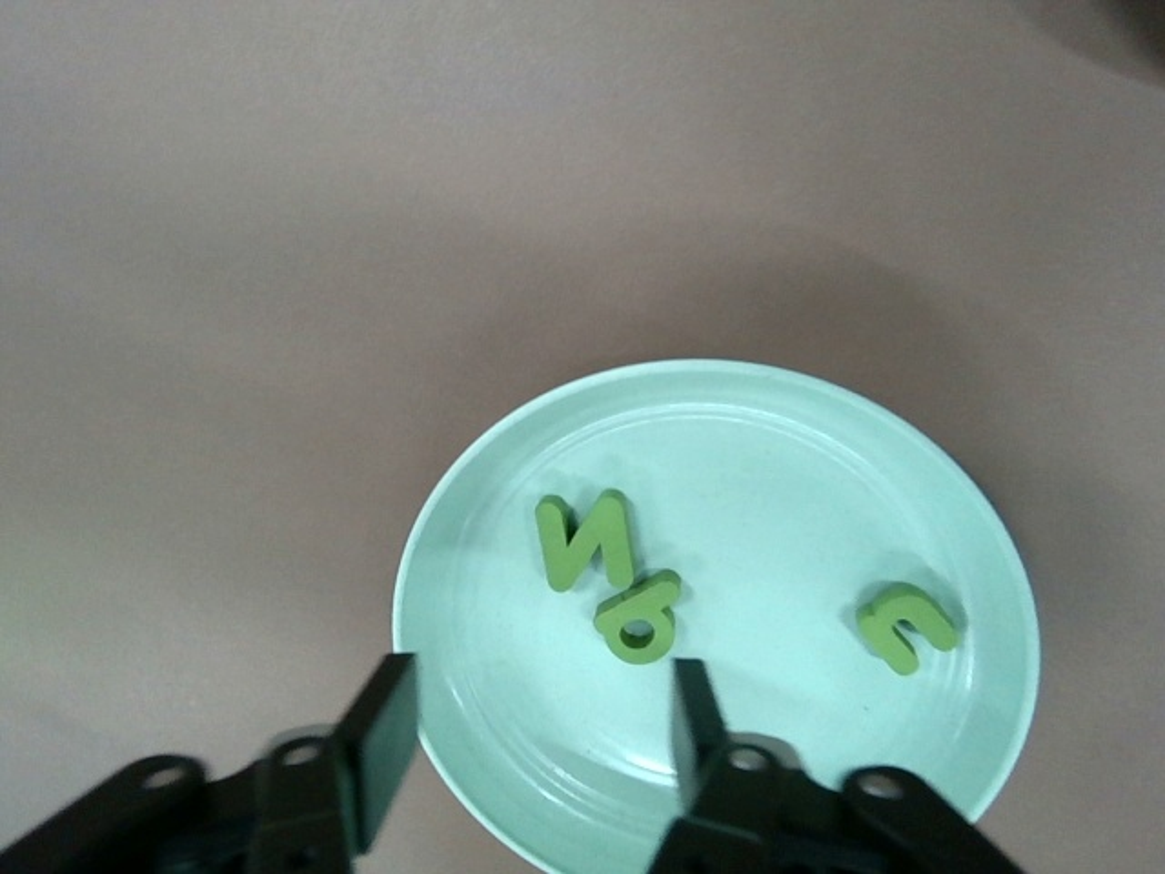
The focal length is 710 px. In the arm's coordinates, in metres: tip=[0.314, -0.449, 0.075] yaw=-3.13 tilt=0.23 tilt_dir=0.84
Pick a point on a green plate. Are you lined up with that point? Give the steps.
Green plate: pixel (790, 499)
Spot straight below the gripper: (592, 572)
Offset right in the picture ≈ 0.063 m
Offset up in the picture ≈ 0.028 m
Picture right, in the arm's axes = (cos(yaw), sin(yaw)) = (cos(-3.13), sin(-3.13)) = (-1.000, -0.012)
Picture up, in the arm's axes = (-sin(yaw), cos(yaw)) = (0.012, -1.000)
Move = offset right * picture right + offset up * picture up = 0.063 * (-1.000, -0.012) + 0.028 * (0.012, -1.000) = (-0.063, -0.029) m
New position = tip + move = (0.314, -0.449) + (-0.063, -0.029) = (0.251, -0.478) m
Distance to move = sqrt((-0.063)^2 + (-0.029)^2) = 0.069 m
Lined up (within 0.02 m)? 0.069 >= 0.02, so no
